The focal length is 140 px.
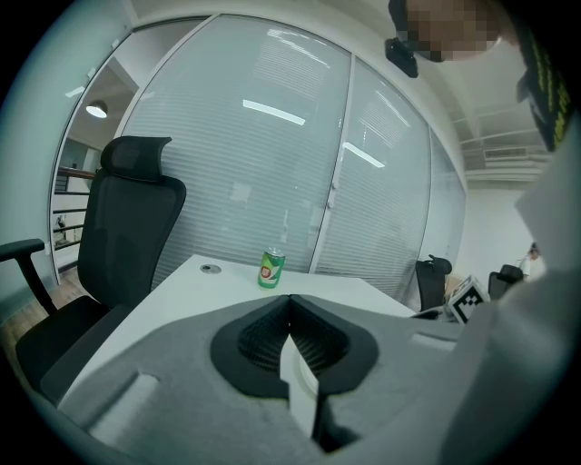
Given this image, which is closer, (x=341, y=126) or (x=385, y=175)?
(x=341, y=126)

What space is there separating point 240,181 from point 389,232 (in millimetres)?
939

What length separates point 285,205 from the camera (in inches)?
22.96

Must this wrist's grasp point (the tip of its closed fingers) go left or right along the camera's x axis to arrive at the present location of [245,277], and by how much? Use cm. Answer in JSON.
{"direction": "left", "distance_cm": 15.1}

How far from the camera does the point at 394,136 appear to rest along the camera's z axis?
2.354ft

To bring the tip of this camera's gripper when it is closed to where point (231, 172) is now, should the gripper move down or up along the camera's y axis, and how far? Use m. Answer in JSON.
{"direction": "up", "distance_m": 0.291}

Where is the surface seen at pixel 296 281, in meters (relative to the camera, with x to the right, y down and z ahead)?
(0.021, 0.184, 0.486)

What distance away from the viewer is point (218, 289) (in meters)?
0.31

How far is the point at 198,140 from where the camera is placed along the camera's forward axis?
43.8cm

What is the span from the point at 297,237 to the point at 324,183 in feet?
0.94

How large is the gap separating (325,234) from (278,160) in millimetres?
398

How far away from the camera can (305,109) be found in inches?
21.01

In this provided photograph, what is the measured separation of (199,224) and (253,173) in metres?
0.31

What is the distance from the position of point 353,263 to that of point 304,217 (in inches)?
16.12

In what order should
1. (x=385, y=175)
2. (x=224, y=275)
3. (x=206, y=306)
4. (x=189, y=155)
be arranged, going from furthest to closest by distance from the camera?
1. (x=385, y=175)
2. (x=189, y=155)
3. (x=224, y=275)
4. (x=206, y=306)

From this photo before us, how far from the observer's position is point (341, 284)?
547mm

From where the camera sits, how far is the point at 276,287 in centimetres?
40.3

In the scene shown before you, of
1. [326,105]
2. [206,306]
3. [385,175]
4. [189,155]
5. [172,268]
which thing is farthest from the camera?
[385,175]

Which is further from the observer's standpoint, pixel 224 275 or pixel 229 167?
pixel 229 167

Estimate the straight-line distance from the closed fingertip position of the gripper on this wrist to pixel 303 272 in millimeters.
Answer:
565

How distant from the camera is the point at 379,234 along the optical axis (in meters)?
0.77

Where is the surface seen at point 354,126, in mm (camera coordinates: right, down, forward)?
(357, -585, 616)

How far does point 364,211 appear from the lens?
705mm

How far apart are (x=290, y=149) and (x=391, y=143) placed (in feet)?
2.46

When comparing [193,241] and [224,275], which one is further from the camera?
[193,241]

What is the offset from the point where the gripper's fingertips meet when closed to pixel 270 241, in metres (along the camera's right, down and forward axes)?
(-0.097, -0.010, 0.477)

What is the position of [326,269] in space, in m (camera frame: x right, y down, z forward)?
(0.186, 0.199, 0.685)
